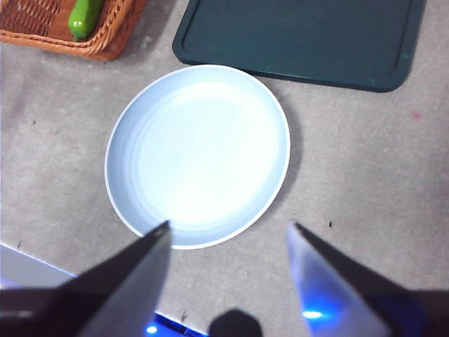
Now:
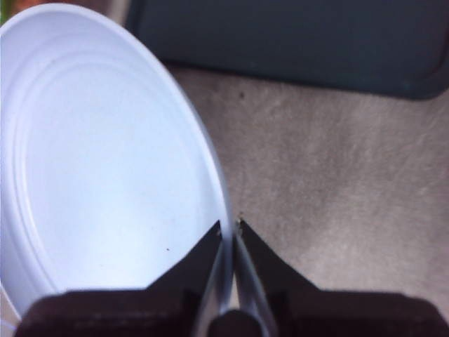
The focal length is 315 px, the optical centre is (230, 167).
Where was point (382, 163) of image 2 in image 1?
[358, 132]
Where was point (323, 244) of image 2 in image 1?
[316, 188]
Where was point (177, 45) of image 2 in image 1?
[213, 54]
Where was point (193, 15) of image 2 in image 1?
[226, 35]
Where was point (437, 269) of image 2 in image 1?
[397, 202]
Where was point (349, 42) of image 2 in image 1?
[335, 55]
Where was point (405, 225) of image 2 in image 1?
[373, 173]
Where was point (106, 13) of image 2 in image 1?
[160, 32]
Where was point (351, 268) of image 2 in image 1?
[336, 204]
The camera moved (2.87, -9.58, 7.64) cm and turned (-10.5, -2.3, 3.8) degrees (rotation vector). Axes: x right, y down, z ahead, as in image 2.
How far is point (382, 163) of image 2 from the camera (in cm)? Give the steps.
In image 1: (358, 132)
Lens distortion: small
Without the rotation = (358, 132) rotated by (10.5, 2.3, -3.8) degrees = (374, 61)
Shift in y = 61 - 163 = -102 px
Pixels from centre = 61 - 167 = -106 px
Depth = (focal length * move down - pixels from centre * move ahead) / shift = (315 * (-9.58) - (-106) * 7.64) / (-102) = (-3017.7 - (-809.84)) / (-102) = -2207.86 / (-102) = 21.6 cm
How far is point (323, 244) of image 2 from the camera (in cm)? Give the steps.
In image 1: (316, 188)
Lens distortion: small
Without the rotation = (316, 188) rotated by (10.5, 2.3, -3.8) degrees = (330, 124)
Shift in y = 124 - 244 = -120 px
Pixels from centre = 124 - 167 = -43 px
Depth = (focal length * move down - pixels from centre * move ahead) / shift = (315 * (-9.58) - (-43) * 7.64) / (-120) = (-3017.7 - (-328.52)) / (-120) = -2689.18 / (-120) = 22.4 cm
